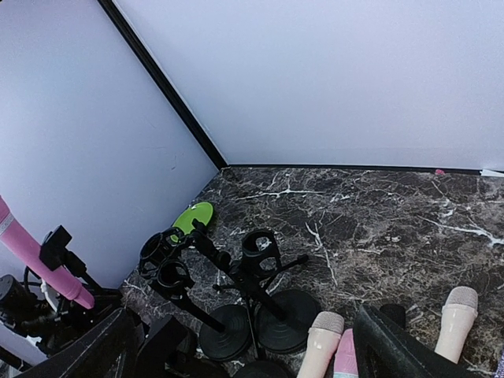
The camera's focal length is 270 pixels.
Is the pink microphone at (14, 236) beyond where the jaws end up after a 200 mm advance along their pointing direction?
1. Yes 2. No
2
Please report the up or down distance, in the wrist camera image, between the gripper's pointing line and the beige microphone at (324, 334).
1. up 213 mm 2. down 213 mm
2
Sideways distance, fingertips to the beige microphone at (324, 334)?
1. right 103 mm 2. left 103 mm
1
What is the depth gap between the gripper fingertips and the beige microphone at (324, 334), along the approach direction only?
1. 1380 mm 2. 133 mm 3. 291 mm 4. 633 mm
2
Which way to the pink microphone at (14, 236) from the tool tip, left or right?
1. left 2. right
1
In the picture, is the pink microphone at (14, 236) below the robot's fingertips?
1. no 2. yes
1
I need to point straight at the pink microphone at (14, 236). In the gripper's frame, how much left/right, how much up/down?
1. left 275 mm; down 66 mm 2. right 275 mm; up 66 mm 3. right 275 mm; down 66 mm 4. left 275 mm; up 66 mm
1
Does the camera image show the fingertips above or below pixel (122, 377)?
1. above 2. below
1
